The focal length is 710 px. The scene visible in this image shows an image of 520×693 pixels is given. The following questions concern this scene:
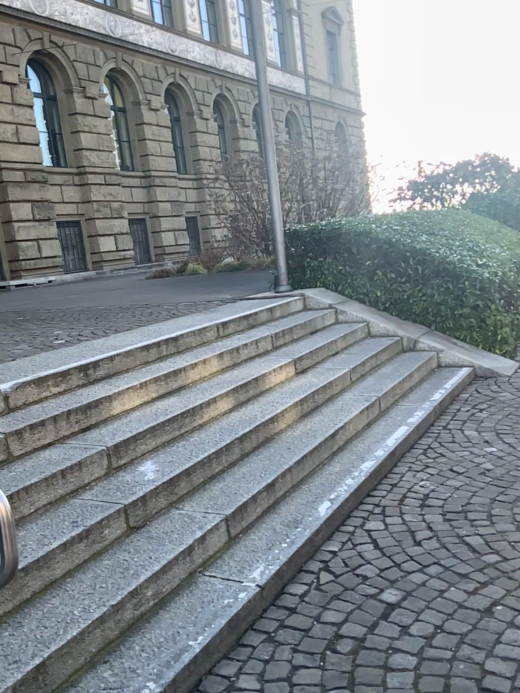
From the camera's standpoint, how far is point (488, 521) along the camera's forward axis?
11.6ft

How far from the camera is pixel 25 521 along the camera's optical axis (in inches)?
118

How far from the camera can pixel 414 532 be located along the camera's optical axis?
3501 millimetres

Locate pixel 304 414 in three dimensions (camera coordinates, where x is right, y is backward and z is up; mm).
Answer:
(300, -4852, -466)

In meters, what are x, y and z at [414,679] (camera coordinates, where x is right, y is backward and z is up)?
(0.52, -2.39, -1.12)

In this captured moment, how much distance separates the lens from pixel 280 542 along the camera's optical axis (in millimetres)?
3317

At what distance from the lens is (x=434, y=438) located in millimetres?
4834

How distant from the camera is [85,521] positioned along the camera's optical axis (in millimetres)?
3087

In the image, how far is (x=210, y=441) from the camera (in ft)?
13.4

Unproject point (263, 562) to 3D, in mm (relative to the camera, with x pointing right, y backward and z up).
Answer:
(16, -3119, -947)

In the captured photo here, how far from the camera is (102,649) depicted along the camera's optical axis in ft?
8.37

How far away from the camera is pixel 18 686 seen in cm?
223

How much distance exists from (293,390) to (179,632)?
2367 millimetres

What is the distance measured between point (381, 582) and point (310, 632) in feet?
1.56
